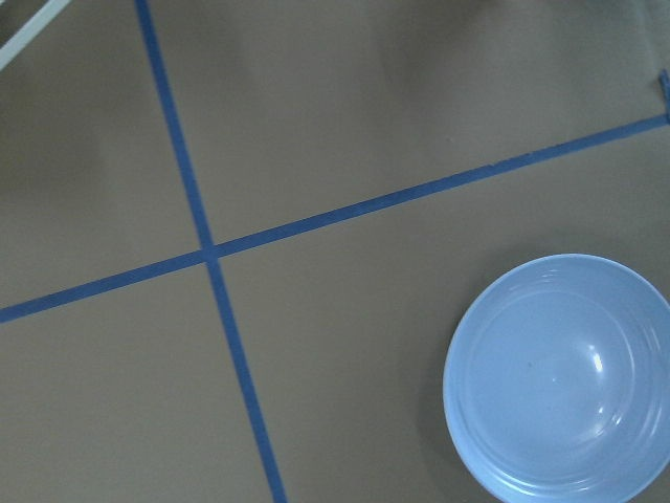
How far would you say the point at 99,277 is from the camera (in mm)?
362

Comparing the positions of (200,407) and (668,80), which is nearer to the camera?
(200,407)

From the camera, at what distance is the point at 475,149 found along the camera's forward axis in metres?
0.39

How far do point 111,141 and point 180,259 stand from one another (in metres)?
0.10

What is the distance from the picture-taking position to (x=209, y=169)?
1.220ft

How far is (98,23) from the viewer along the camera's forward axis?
0.37 meters

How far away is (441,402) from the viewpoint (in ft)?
1.27

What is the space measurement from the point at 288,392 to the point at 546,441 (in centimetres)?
21.1

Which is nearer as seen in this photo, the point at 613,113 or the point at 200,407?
the point at 200,407

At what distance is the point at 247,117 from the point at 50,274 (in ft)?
0.61

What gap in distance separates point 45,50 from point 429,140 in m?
0.30

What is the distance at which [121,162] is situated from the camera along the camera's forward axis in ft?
1.20

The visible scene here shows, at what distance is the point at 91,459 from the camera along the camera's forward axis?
0.36 metres

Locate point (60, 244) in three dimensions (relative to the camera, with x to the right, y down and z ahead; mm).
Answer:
(-204, -7, 360)

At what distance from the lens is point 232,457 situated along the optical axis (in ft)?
1.21

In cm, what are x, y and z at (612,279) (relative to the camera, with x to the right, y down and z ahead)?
(21.8, 2.0, 38.2)

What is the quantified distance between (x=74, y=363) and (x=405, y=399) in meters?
0.25

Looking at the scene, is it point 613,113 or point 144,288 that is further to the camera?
point 613,113

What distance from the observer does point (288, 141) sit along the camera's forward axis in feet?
1.24

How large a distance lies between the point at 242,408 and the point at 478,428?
18.4 cm

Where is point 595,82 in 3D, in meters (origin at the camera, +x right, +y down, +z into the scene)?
(0.216, -0.143, 0.405)
